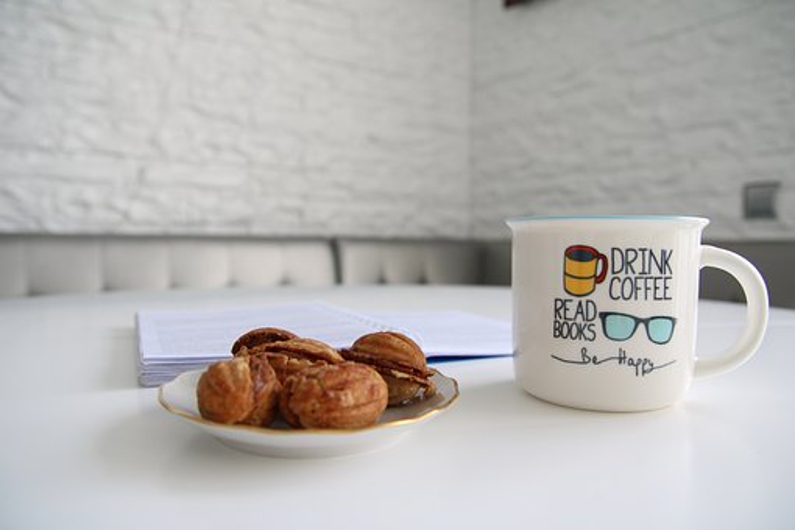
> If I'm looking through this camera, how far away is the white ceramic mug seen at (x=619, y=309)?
Close to 17.5 in.
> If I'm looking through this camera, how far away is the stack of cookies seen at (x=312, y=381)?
Close to 14.7 in.
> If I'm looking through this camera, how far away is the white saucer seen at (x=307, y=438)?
Close to 14.1 in.
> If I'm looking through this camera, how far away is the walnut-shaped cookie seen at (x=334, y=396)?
Close to 14.4 in.
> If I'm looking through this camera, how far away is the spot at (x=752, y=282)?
Close to 18.2 in.
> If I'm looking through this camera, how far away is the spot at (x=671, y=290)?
Close to 17.6 in.
